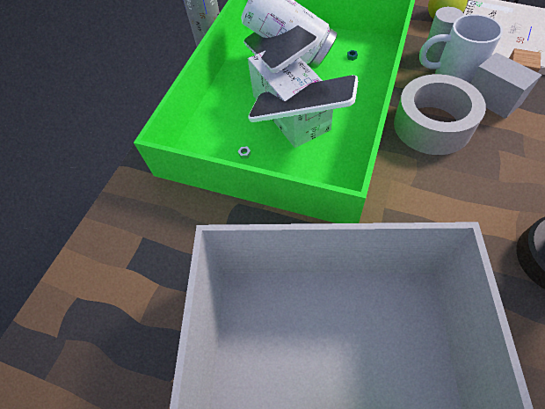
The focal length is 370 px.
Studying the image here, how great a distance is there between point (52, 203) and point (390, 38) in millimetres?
1505

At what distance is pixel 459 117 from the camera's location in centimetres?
53.9

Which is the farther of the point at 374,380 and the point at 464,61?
the point at 464,61

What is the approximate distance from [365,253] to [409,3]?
0.453 meters

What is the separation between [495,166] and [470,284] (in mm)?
241

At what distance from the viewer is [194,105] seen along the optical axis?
587 mm

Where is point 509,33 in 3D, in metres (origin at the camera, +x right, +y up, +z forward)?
(0.400, 0.288, 0.617)

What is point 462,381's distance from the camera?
1.169ft

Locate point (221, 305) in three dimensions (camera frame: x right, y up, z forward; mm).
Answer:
(-59, -118, 429)

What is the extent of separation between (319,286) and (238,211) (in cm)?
14.8

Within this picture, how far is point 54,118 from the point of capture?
1.833m

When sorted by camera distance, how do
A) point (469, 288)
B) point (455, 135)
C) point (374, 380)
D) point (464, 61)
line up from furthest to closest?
1. point (464, 61)
2. point (455, 135)
3. point (374, 380)
4. point (469, 288)

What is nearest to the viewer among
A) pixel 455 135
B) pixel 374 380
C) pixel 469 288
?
pixel 469 288

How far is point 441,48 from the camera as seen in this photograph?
589 mm

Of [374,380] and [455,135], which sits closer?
[374,380]

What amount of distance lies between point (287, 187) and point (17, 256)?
1.461m

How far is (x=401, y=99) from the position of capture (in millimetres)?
512

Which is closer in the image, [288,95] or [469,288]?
[469,288]

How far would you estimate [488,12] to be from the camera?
65.0cm

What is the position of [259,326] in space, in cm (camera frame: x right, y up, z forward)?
(-1.4, -13.8, 41.3)

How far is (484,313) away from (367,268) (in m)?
0.133

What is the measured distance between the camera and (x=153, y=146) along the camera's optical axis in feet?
1.530

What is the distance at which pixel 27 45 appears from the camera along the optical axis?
7.110 feet
